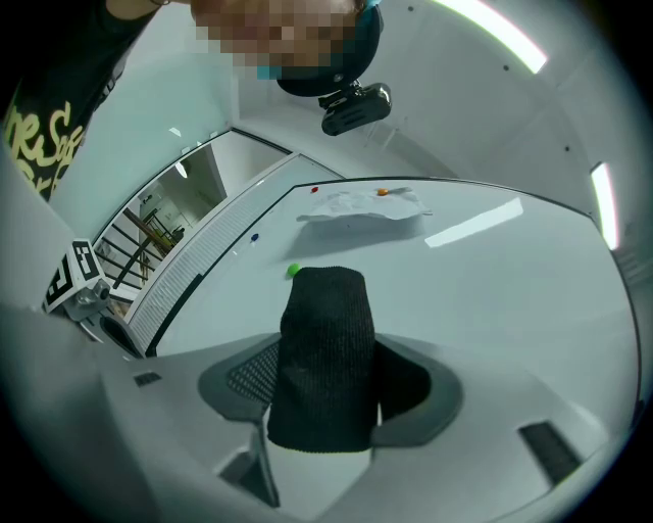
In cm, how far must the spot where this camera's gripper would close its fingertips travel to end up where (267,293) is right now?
21.5

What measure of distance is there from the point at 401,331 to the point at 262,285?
0.271m

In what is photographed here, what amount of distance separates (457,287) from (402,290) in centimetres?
7.9

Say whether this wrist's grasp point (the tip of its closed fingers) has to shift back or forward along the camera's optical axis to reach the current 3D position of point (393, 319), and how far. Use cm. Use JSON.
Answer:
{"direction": "forward", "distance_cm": 7.7}

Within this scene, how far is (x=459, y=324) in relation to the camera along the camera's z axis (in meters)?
0.146

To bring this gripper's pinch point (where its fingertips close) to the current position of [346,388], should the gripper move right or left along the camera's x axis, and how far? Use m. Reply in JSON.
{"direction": "right", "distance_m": 0.019}

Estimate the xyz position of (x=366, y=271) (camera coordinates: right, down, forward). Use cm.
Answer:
(6.4, 1.9, 24.5)

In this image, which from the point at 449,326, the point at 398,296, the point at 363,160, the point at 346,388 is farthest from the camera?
the point at 363,160

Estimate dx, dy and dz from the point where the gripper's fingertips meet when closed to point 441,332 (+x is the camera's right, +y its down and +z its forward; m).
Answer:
(0.144, 0.035, 0.043)

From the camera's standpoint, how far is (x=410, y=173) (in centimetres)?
186.6

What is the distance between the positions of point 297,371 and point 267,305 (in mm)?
207

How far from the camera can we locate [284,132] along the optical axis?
129.2 cm

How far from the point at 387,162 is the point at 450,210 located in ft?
6.318

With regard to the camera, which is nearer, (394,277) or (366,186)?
(394,277)

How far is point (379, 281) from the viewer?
22.6cm

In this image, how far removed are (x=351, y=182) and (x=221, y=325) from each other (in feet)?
1.791

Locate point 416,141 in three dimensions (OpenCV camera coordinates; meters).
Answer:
(1.137, -1.502, 1.508)

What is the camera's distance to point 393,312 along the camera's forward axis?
0.621ft

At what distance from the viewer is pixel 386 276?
0.227 m

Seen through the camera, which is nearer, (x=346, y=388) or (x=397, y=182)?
(x=346, y=388)

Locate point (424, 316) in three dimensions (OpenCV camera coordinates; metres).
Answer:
(0.124, 0.072, 0.170)

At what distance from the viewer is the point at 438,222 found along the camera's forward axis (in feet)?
0.838

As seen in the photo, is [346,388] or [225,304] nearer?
[346,388]

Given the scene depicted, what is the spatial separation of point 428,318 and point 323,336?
152 millimetres

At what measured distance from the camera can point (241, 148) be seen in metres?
1.224

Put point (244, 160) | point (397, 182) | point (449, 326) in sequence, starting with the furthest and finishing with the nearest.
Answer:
point (244, 160) > point (397, 182) > point (449, 326)

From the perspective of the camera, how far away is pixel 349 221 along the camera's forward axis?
1.136 feet
